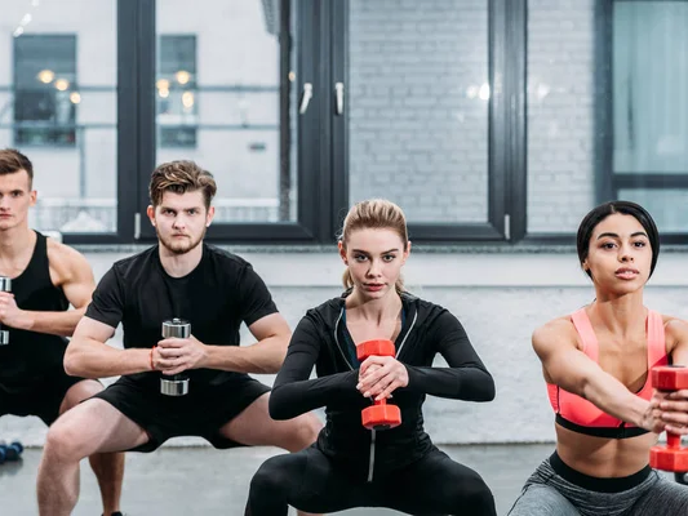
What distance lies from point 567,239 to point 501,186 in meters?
0.42

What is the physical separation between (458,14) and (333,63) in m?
0.73

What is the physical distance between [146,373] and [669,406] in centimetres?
171

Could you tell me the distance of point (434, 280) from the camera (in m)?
4.81

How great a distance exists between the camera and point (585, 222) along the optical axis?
2360 millimetres

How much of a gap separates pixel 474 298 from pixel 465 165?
2.37 ft

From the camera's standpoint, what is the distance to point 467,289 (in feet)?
15.9

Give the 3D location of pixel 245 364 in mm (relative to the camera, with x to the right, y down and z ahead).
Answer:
(-295, 321, 2983)

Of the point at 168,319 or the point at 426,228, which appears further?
the point at 426,228

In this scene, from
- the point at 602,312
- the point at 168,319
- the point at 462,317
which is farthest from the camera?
the point at 462,317

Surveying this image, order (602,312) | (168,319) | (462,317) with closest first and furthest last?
(602,312) → (168,319) → (462,317)

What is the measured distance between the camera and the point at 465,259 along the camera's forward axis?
191 inches

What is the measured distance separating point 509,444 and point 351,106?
6.06 feet

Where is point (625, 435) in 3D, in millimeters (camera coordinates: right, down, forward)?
(650, 410, 2300)

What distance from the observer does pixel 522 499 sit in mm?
2302

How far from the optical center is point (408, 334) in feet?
8.34

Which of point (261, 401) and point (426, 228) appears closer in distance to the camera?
point (261, 401)

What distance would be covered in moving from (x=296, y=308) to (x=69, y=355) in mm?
1896

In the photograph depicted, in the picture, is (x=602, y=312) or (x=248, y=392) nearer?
(x=602, y=312)

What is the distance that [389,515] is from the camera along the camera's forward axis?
136 inches

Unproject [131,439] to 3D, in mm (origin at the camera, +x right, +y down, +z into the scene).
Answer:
(-638, 543, 2964)

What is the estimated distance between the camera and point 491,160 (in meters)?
4.97

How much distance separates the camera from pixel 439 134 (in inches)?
203
